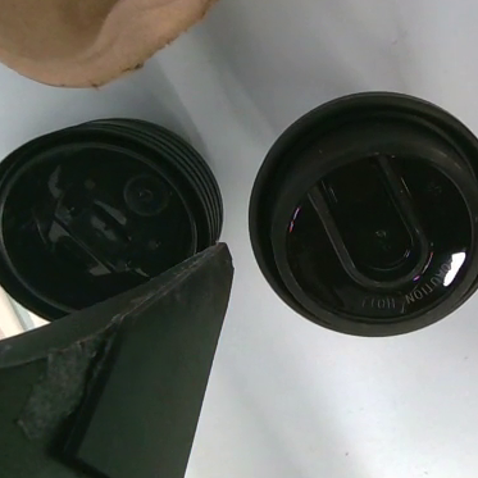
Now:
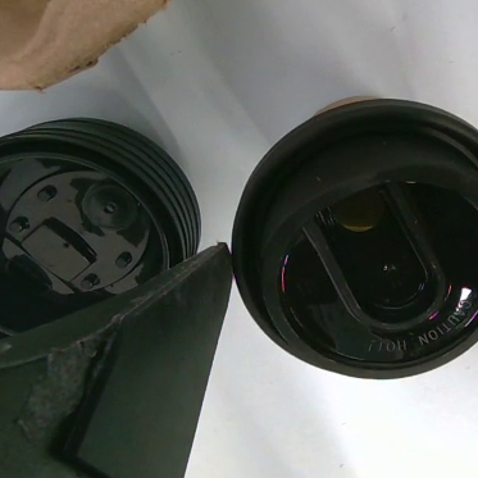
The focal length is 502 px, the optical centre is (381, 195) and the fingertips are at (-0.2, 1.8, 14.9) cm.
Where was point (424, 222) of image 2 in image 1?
[409, 192]
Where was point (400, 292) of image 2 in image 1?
[390, 254]
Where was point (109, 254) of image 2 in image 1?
[143, 236]
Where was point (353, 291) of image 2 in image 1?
[349, 252]
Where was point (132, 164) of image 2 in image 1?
[168, 154]
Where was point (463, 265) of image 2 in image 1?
[442, 231]
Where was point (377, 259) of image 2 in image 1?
[370, 225]
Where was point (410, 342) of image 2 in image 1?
[398, 300]
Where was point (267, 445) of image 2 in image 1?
[275, 433]
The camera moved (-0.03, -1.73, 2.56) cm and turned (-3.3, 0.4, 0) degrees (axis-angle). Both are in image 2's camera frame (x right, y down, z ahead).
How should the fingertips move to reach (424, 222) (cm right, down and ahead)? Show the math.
Match in image 1: (409, 192)
Lens distortion: small
With the camera's turn undone = (409, 192) rotated by (3.3, -0.4, 0) degrees = (406, 163)
Shift in y = 163 - 222 = -59 px
Pixels from centre = 163 - 195 = -32 px
Depth = (focal length * move down - pixels from centre * move ahead) / shift = (502 * (-1.73) - (-32) * 2.56) / (-59) = (-868.46 - (-81.92)) / (-59) = -786.54 / (-59) = 13.3 cm
Right of the camera = (x - centre x) * depth / focal length = (424 - 381) * 13.3 / 502 = 1.1 cm
Down from the camera = (y - centre y) * depth / focal length = (222 - 195) * 13.3 / 502 = 0.7 cm
From the fingertips = (right, down, depth) - fingertips = (1.1, 0.7, 13.3) - (-0.2, 1.8, 14.9) = (1.3, -1.1, -1.6) cm
Would closing now pinch that exact spot? no
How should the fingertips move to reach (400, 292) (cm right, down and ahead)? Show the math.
Match in image 1: (390, 254)
Lens distortion: small
With the camera's turn undone = (390, 254) rotated by (3.3, -0.4, 0) degrees = (386, 225)
Shift in y = 225 - 292 = -67 px
Pixels from centre = 225 - 195 = 30 px
Depth = (focal length * move down - pixels from centre * move ahead) / shift = (502 * (-1.73) - 30 * 2.56) / (-67) = (-868.46 - 76.8) / (-67) = -945.26 / (-67) = 14.1 cm
Right of the camera = (x - centre x) * depth / focal length = (400 - 381) * 14.1 / 502 = 0.5 cm
Down from the camera = (y - centre y) * depth / focal length = (292 - 195) * 14.1 / 502 = 2.7 cm
From the fingertips = (right, down, depth) - fingertips = (0.5, 2.7, 14.1) - (-0.2, 1.8, 14.9) = (0.7, 0.9, -0.8) cm
Would closing now pinch that exact spot? yes
